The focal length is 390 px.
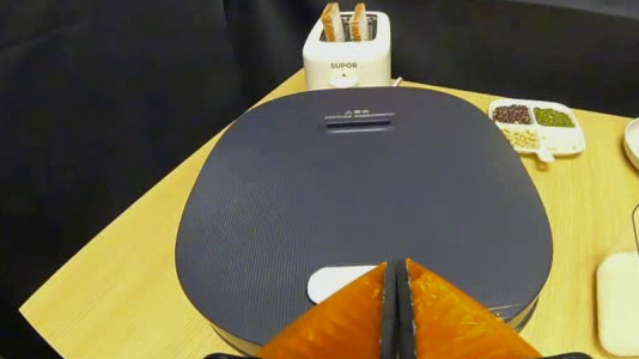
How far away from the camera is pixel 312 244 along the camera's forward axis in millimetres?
167

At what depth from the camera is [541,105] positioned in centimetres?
54.4

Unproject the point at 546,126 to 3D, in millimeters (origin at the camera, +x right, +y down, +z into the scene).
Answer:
(337, -80, 494)

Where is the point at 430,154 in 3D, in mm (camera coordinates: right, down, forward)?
(58, -14, 197)

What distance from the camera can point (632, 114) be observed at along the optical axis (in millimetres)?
564

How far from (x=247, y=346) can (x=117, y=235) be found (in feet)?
1.18

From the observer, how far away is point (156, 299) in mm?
354

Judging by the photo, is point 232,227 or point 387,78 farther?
point 387,78

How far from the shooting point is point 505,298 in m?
0.13

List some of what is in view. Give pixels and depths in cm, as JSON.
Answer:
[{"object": "rice cooker", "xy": [361, 196], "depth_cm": 18.3}]

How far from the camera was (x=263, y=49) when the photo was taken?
824 millimetres

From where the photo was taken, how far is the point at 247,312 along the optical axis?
0.481 ft

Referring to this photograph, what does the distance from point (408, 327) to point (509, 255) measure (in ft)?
0.23

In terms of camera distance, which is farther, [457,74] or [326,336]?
[457,74]

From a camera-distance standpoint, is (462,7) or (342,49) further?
(462,7)

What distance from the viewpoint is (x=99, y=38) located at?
2.112 ft

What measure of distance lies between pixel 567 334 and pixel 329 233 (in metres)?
0.26

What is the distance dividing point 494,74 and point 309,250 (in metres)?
0.64
